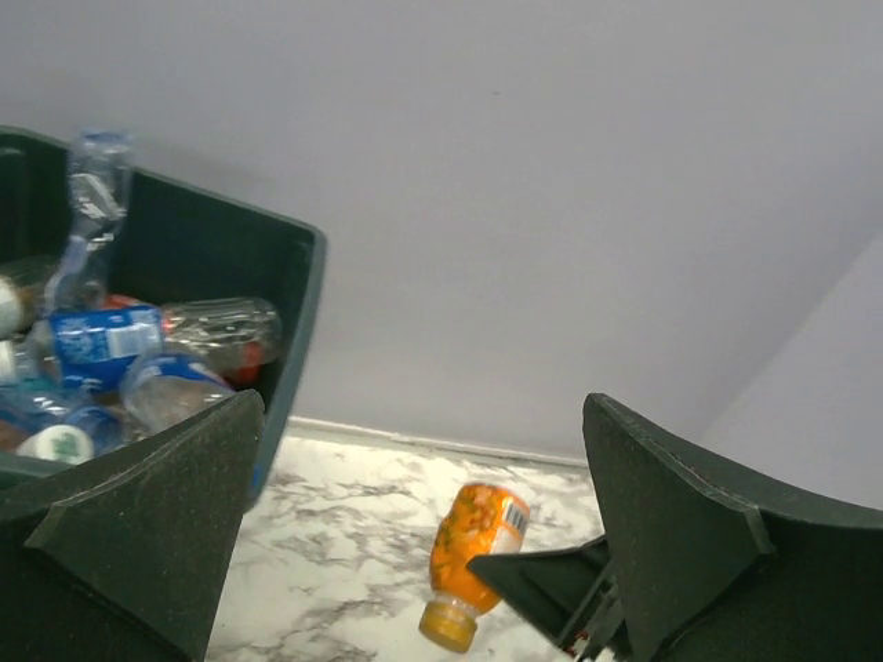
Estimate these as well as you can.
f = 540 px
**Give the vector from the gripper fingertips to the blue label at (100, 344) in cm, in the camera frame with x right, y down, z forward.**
(-24.4, -1.4, 24.0)

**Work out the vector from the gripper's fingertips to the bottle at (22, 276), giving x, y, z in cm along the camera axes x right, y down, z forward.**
(-32.9, -6.7, 27.5)

